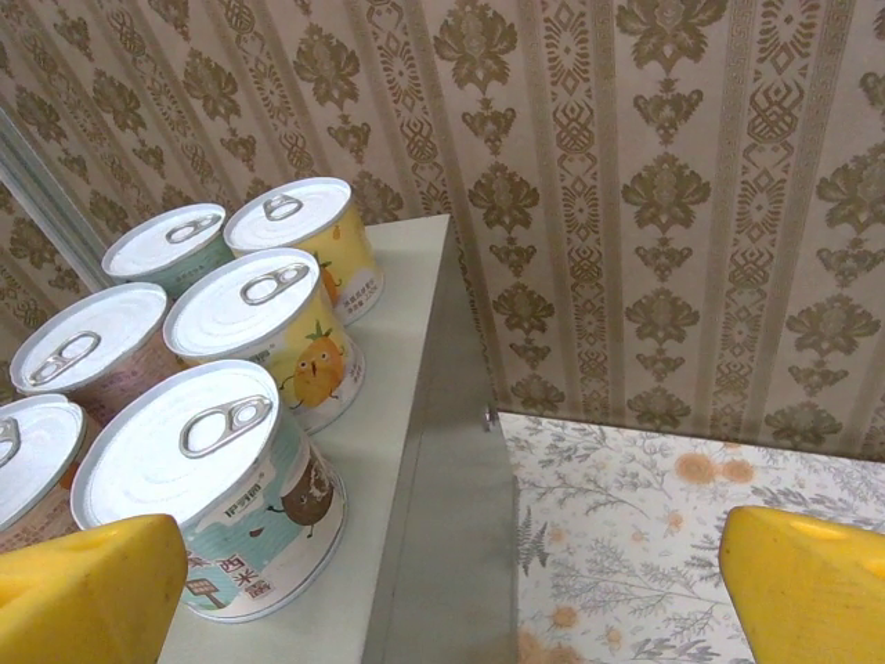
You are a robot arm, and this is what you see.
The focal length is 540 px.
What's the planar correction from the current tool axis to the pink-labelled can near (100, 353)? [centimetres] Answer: 15.7 cm left, 4.0 cm down
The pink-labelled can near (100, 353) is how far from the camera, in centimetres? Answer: 24.3 cm
